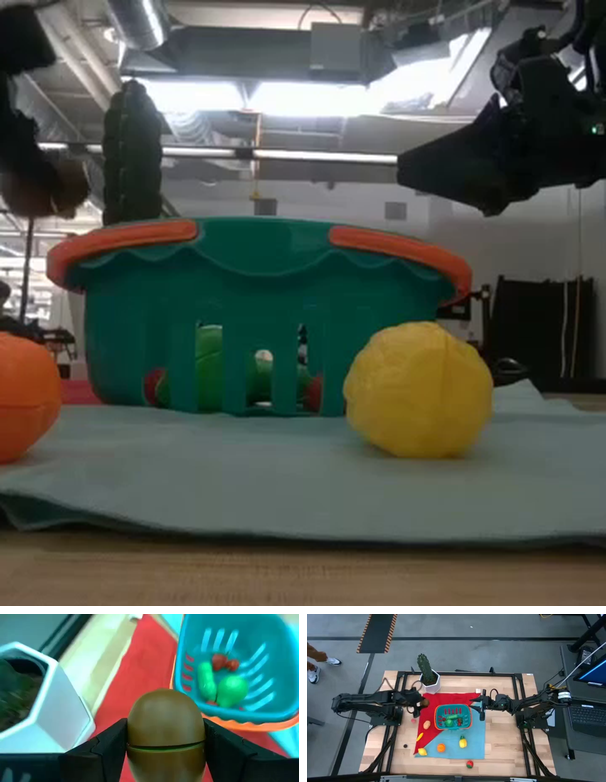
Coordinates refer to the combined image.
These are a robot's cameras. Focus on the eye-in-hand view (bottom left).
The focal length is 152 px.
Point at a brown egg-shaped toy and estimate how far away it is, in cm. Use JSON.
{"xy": [166, 730], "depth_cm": 8.0}
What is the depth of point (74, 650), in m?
0.371
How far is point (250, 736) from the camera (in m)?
0.243
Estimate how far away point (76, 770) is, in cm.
4.2
